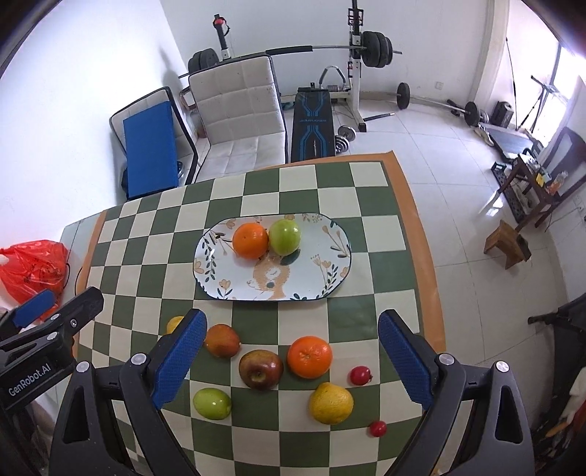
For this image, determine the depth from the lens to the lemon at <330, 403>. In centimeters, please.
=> It's roughly 23.4 centimeters from the lens.
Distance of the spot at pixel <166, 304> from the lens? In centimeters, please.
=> The spot at pixel <166, 304> sits about 37.3 centimeters away.
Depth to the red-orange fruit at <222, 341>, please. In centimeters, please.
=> Close to 28.9 centimeters.
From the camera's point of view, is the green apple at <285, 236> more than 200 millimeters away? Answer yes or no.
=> yes
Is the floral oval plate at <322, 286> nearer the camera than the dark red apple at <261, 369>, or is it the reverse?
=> Going with the dark red apple.
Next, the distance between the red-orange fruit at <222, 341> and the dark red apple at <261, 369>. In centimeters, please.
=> Looks like 7.0 centimeters.
